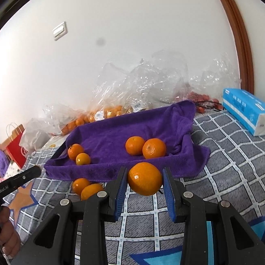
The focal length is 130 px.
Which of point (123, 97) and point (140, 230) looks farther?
point (123, 97)

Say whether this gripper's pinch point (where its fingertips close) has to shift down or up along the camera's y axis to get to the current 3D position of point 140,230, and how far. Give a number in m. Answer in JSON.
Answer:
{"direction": "down", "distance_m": 0.074}

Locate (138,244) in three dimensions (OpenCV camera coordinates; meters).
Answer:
(0.003, 0.126, 0.099)

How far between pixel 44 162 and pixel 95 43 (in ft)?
1.66

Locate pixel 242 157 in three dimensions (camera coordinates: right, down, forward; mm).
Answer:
(177, 38, 142)

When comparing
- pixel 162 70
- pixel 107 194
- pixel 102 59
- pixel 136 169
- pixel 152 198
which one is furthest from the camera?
pixel 102 59

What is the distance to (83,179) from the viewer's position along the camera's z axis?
0.20 m

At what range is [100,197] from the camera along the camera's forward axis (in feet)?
0.24

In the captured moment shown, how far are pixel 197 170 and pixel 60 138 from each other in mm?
531

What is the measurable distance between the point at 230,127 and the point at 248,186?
155mm

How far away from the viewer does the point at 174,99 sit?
365 millimetres

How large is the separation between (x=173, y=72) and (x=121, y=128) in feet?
0.71

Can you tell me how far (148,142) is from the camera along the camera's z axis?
0.21 meters

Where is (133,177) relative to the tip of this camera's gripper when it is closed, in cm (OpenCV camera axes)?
(-1.4, -0.5, -2.6)

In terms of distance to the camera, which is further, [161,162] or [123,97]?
[123,97]

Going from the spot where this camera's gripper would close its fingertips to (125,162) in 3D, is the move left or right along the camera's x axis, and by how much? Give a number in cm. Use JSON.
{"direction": "left", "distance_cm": 2.5}

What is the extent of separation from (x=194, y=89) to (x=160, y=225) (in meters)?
0.41

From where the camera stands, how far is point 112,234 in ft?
0.39

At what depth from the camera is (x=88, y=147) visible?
0.33m

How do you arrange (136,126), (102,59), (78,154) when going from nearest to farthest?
1. (78,154)
2. (136,126)
3. (102,59)

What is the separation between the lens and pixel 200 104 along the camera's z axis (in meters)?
0.33

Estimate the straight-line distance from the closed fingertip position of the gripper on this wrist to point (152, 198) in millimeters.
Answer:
57

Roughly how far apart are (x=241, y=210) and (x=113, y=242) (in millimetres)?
160

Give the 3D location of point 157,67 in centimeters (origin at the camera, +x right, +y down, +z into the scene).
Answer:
(6.1, -17.1, 29.1)

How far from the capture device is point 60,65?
48.9 cm

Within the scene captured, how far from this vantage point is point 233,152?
16.1 cm
